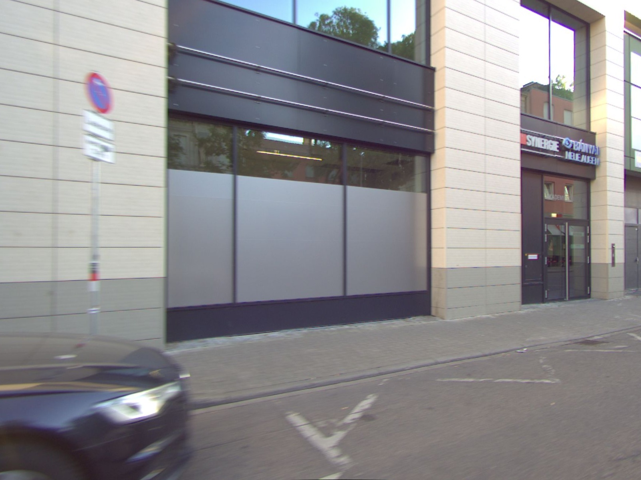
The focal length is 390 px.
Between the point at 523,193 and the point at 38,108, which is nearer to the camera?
the point at 38,108

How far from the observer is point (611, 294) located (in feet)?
37.3

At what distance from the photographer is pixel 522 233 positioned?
34.4 ft

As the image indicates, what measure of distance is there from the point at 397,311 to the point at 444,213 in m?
2.30

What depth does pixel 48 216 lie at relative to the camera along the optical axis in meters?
5.30

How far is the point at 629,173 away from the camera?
13823 millimetres

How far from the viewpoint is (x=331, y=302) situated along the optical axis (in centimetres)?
760

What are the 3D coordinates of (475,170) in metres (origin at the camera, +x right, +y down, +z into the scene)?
(3.59, -1.56, 8.96)

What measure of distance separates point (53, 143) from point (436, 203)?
6.88 metres

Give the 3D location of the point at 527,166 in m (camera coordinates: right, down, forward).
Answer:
(5.68, -1.93, 10.52)

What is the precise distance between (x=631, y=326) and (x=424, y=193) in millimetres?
4911

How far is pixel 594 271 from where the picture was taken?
11711mm

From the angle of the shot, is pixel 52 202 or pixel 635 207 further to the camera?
pixel 635 207

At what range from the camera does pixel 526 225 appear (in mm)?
10530

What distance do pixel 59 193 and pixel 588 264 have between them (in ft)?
44.3

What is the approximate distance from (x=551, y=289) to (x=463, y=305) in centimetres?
625

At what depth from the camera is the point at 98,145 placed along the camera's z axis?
429 centimetres

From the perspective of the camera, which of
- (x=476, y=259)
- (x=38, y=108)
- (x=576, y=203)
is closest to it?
(x=38, y=108)

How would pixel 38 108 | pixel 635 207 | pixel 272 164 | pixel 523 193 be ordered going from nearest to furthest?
1. pixel 38 108
2. pixel 523 193
3. pixel 635 207
4. pixel 272 164

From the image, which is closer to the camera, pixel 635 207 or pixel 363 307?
pixel 363 307

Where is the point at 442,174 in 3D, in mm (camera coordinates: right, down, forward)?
(2674, -1372, 8496)

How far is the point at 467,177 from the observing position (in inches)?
347

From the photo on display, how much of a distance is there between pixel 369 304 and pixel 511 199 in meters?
4.56
